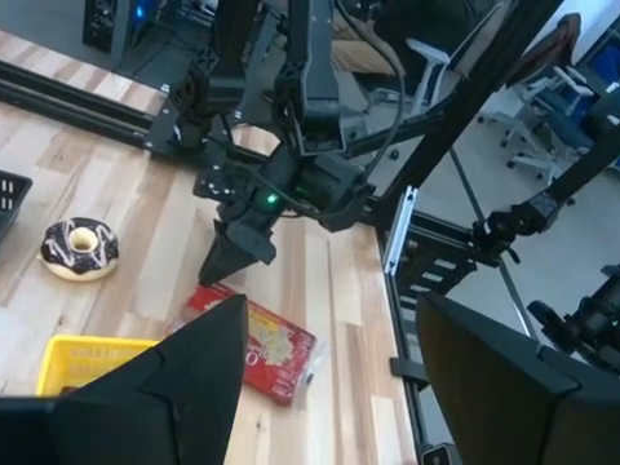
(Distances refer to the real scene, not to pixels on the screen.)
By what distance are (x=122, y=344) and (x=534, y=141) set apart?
179.54 inches

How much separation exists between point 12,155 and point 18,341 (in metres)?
0.28

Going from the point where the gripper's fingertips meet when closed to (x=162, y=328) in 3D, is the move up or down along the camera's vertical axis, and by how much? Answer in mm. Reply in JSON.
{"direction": "down", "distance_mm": 90}

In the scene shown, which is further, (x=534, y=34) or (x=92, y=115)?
(x=92, y=115)

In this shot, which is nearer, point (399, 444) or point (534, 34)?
point (399, 444)

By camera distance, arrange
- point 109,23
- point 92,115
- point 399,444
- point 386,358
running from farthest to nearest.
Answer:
point 109,23
point 92,115
point 386,358
point 399,444

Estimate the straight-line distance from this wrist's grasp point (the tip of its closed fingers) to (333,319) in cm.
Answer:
49.1

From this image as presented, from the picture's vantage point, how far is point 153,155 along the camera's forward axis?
665mm

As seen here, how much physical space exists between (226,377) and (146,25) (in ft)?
9.04

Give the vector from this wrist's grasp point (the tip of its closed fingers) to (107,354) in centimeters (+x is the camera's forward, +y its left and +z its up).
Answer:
(28.1, 20.0, -9.6)

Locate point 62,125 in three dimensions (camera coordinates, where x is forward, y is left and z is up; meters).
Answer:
(0.625, 0.377, 0.162)

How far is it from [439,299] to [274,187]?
0.38 m

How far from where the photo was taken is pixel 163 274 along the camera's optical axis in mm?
521

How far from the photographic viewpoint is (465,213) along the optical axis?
2890 millimetres

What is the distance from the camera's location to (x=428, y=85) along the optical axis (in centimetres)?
238.8

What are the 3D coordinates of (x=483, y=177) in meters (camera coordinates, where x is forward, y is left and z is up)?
(3.449, -1.418, 0.448)

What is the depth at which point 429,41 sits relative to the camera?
227.2 centimetres

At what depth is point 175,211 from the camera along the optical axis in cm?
60.2

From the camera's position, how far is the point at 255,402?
1.502ft

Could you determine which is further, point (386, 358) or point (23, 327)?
point (386, 358)

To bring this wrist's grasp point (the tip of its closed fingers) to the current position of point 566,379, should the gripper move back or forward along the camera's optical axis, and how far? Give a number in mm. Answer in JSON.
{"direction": "back", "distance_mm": 46}

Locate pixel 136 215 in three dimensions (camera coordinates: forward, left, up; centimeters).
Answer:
(56.8, 23.9, 2.4)

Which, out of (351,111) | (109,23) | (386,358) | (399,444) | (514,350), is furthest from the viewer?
(351,111)

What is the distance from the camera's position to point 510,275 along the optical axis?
2599 millimetres

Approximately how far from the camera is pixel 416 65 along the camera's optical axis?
234.5 cm

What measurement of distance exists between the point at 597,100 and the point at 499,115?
99.2cm

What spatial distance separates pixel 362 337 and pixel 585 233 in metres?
3.79
